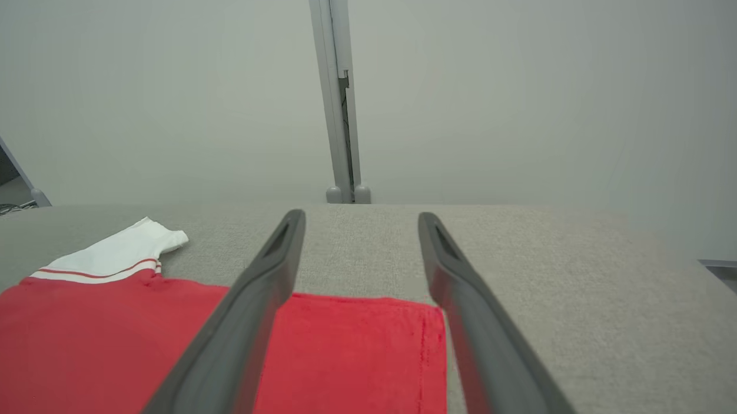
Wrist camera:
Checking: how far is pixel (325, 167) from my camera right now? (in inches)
26.7 in
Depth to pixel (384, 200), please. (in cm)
71.0 cm
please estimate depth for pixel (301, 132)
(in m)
0.636 m
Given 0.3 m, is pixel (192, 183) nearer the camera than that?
No
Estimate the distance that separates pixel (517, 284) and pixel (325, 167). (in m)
0.509 m
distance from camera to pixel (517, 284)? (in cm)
26.0 cm
